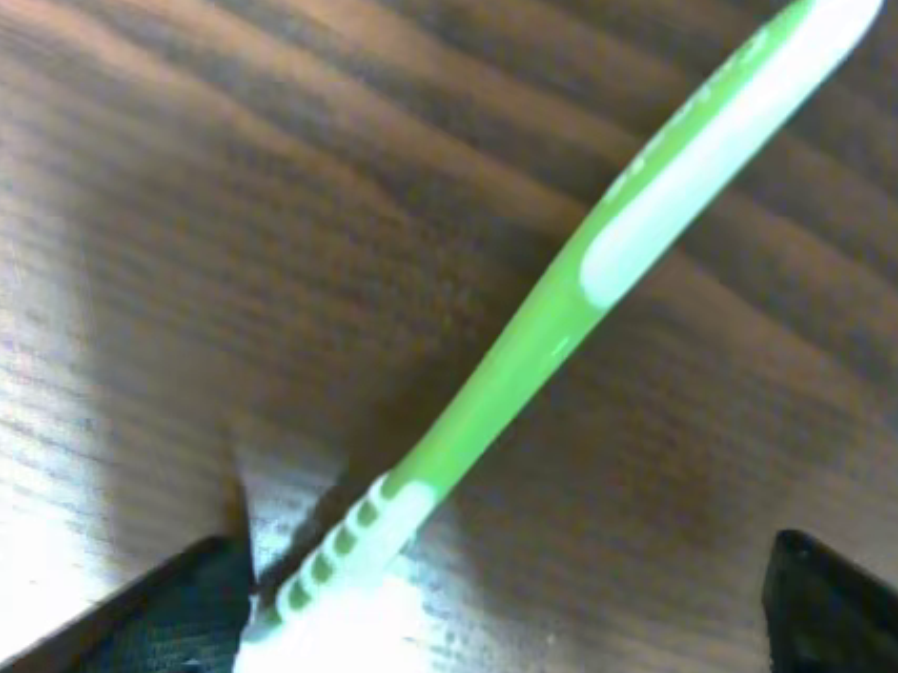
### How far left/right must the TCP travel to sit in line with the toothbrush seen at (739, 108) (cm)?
3.0 cm to the right.

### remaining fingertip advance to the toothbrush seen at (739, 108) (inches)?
0.4 in.

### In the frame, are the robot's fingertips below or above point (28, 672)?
Above.

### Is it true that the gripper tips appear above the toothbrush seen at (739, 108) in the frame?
No.

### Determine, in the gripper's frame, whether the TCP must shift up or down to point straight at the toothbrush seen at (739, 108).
Up.

